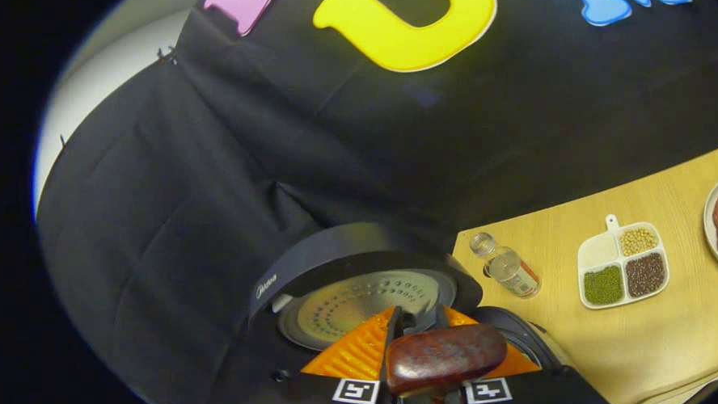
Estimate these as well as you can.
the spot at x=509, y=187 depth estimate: 0.537 meters
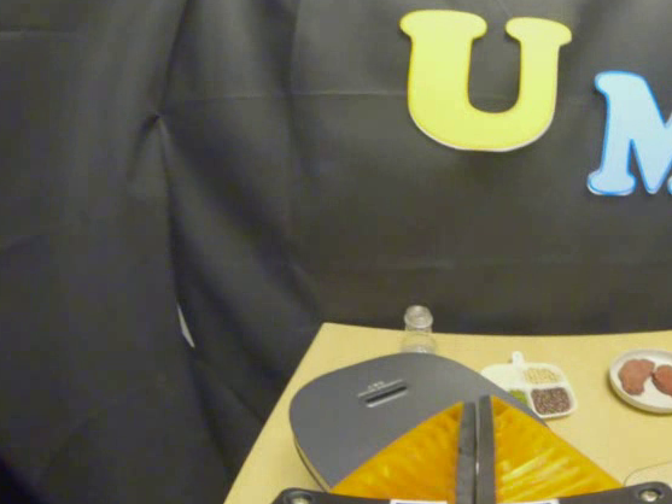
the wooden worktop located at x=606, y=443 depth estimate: 0.429 meters
